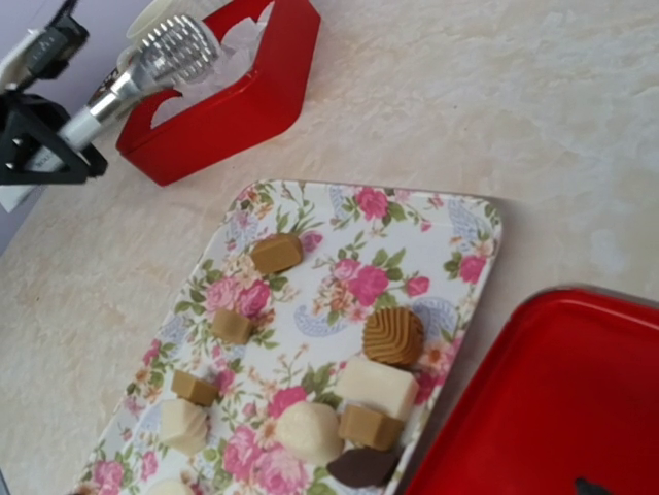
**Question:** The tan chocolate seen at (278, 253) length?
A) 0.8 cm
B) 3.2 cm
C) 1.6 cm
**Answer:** B)

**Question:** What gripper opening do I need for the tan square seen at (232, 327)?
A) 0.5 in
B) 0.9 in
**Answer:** B)

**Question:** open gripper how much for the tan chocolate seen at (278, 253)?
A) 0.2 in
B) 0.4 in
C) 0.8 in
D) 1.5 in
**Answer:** C)

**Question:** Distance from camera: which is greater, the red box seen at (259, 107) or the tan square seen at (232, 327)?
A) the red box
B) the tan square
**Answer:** A)

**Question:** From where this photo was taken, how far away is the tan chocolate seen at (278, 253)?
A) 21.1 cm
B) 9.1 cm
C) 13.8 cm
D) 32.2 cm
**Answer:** D)

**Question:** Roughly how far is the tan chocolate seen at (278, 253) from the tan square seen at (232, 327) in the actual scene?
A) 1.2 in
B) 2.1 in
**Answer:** B)

